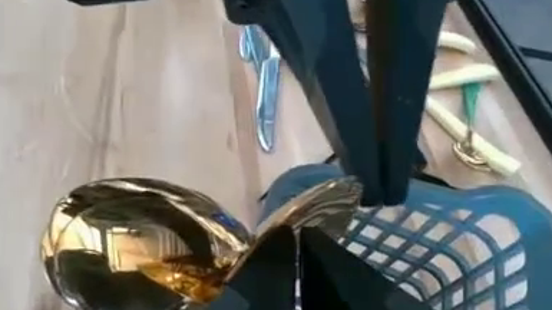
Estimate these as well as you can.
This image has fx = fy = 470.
Prompt: Estimate, in the real 3D scene, the distance from the spot at (515, 184) to the bowl @ (139, 256). In m, please.
Response: 0.379 meters

Prompt: Estimate, in the real 3D scene, the distance from the spot at (56, 56) to the spot at (257, 6). In m, please.
Response: 0.270 meters

Prompt: Estimate, in the real 3D scene, the distance from the spot at (128, 36) to the spot at (45, 85). In m, please.
Response: 0.086 meters

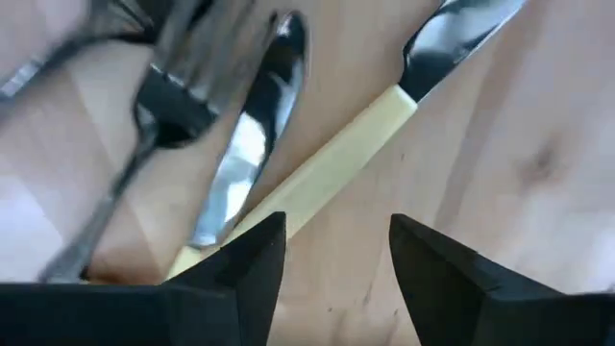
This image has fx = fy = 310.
Prompt: Estimate, in the real 3D scene, the distance from the cream-handled knife @ (335, 158) to the dark steel fork @ (158, 114). In m, please.
Response: 0.063 meters

Prompt: Estimate, in the real 3D scene, the distance from the spot at (84, 270) to the spot at (290, 252). In m, please.
Response: 0.112 meters

Prompt: Estimate, in the real 3D scene, the distance from the spot at (502, 53) to the spot at (348, 38). In m, please.
Response: 0.044 meters

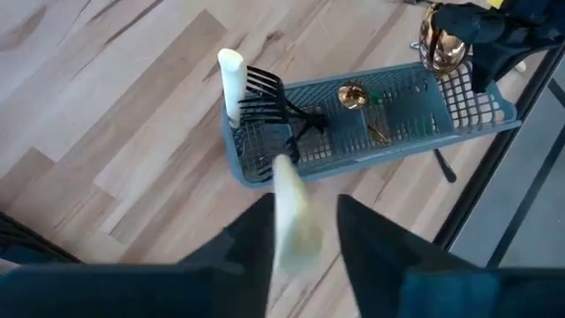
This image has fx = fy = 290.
Prompt: Estimate, in the real 3D scene, the distance from the spot at (495, 55) to the spot at (199, 181). In m, please.
Response: 0.377 meters

Prompt: Estimate, in the real 3D scene, the distance from the spot at (151, 16) to the spot at (163, 193). In m, please.
Response: 0.236 meters

Prompt: Estimate, in the real 3D scene, the distance from the spot at (44, 202) to the spot at (25, 133). In m, please.
Response: 0.084 meters

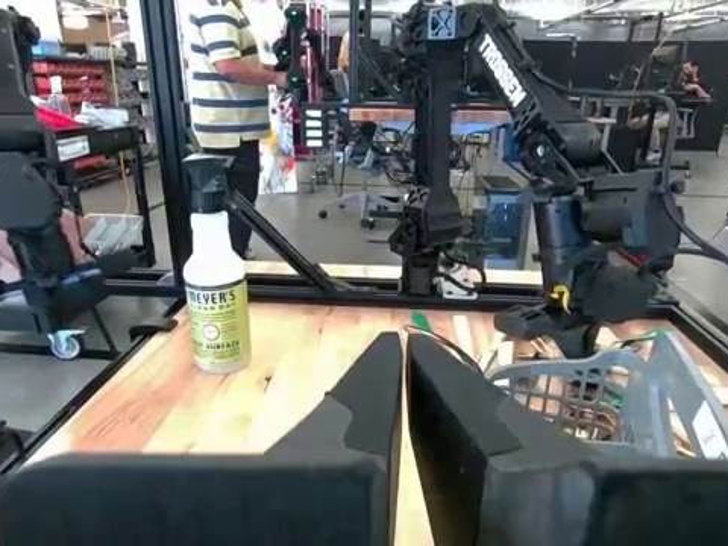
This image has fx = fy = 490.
Prompt: Estimate, in the real 3D scene, the distance from the spray bottle @ (216, 298) to the spot at (269, 429). In m, please.
Response: 0.153 meters

Prompt: Estimate, in the real 3D scene, the distance from the spot at (314, 305) to the spot at (710, 129). In m, please.
Response: 5.465 meters

Prompt: Estimate, in the real 3D scene, the distance from the spot at (202, 325) to the spot at (460, 516). In m, please.
Response: 0.515 meters

